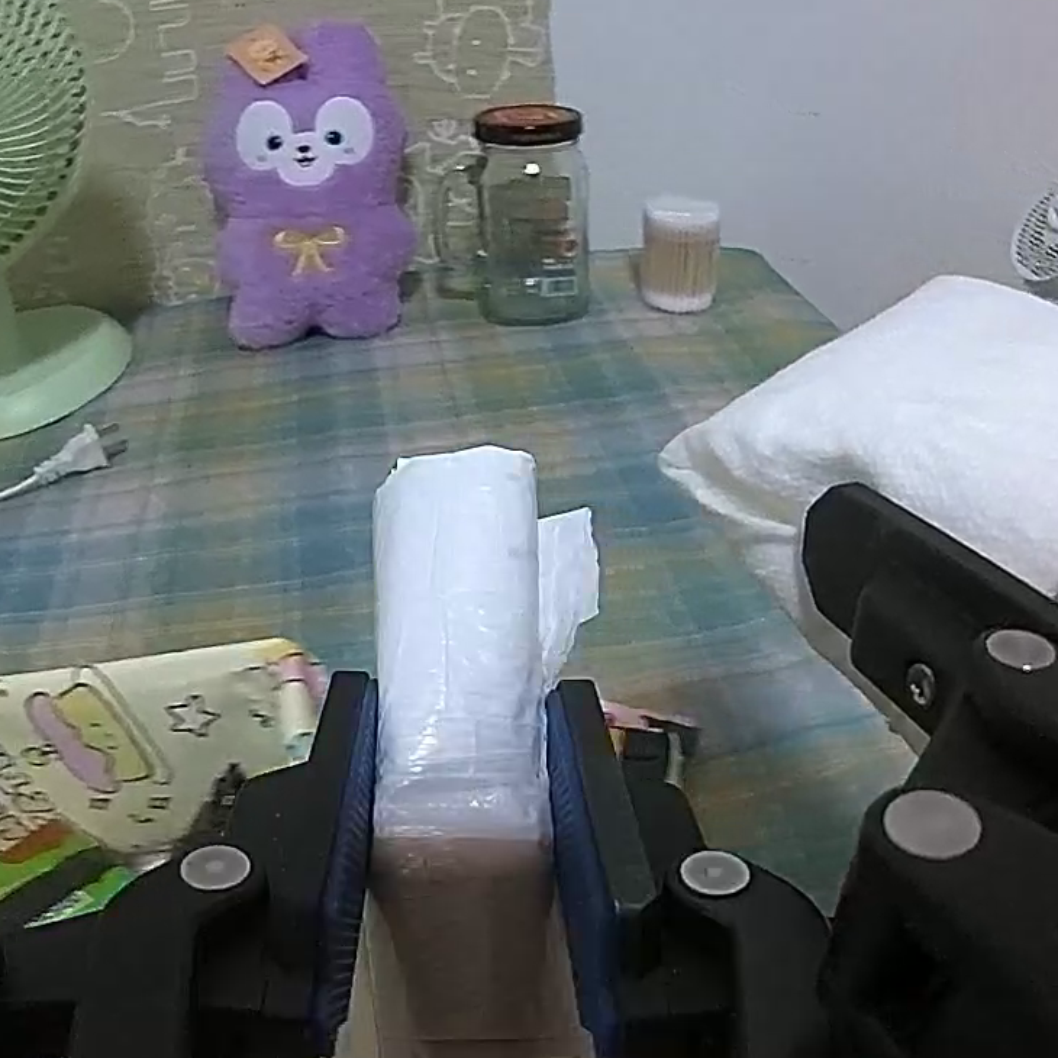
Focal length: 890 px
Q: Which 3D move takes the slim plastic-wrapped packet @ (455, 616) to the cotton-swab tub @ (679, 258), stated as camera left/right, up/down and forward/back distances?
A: right by 15.6 centimetres, then up by 16.6 centimetres, then forward by 47.2 centimetres
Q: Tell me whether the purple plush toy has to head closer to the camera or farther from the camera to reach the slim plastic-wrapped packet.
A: closer
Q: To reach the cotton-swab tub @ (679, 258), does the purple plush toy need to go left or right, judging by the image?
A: right
